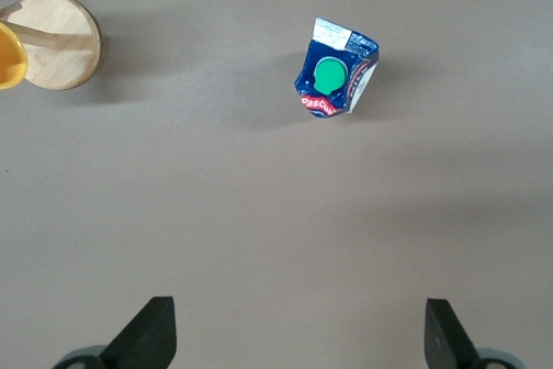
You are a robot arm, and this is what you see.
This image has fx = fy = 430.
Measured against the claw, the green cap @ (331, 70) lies right.
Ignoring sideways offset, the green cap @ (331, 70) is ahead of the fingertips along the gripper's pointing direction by 27.8 centimeters.
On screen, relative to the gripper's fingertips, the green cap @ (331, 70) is higher.
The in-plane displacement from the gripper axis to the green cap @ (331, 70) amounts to 1.5 centimeters right and 13.4 centimeters up.
